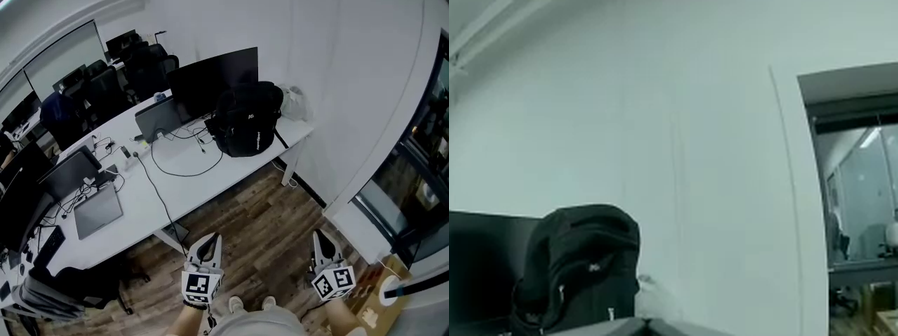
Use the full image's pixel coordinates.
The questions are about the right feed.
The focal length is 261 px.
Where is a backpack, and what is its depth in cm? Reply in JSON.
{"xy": [585, 257], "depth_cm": 58.6}
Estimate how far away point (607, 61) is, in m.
1.559
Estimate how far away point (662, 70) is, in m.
1.352
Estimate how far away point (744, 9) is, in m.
1.183
